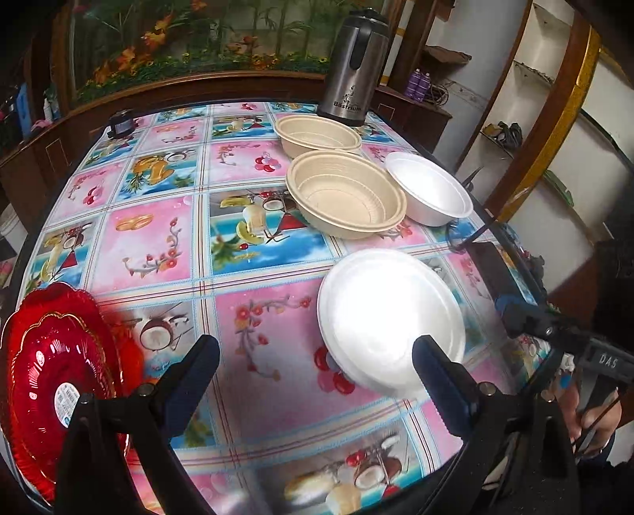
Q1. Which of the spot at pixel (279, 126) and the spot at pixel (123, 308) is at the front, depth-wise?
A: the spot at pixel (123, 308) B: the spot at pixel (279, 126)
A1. A

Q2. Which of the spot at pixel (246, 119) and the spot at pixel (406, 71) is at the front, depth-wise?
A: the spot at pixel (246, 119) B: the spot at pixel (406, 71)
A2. A

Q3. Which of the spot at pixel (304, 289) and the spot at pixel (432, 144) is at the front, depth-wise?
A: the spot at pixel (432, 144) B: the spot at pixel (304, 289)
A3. B

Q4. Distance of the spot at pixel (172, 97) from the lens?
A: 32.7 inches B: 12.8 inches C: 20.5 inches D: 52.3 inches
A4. A

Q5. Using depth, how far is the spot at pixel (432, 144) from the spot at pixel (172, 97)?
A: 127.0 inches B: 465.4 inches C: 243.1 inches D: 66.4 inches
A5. D

